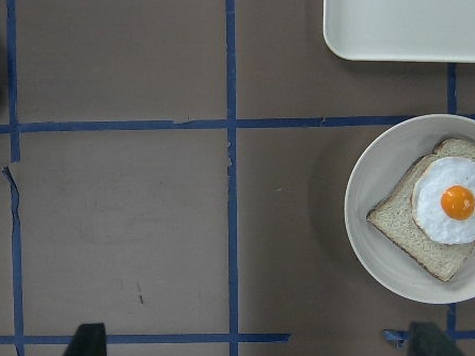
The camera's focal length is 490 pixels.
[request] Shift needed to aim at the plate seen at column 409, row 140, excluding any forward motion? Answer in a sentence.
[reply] Move 19.3 cm right and 3.5 cm up.
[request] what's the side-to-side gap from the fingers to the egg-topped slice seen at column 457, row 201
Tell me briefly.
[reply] About 23.4 cm right.
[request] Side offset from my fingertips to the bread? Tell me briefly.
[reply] Maybe 22.5 cm right.
